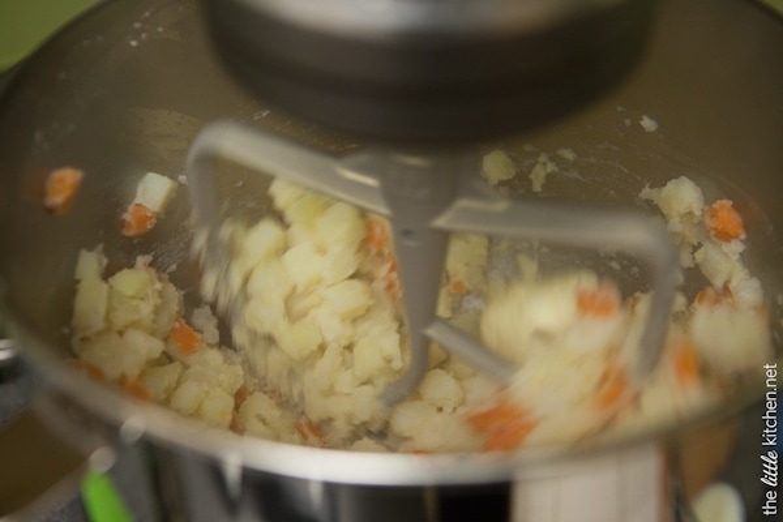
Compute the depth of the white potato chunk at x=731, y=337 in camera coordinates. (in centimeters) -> 40.5 cm
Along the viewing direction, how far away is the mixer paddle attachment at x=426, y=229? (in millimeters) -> 354 mm
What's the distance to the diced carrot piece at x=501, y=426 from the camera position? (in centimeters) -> 39.4 cm
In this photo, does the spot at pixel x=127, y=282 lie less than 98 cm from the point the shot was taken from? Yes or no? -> Yes
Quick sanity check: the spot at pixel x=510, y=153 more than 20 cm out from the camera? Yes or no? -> Yes
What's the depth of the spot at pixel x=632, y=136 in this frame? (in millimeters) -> 437 mm
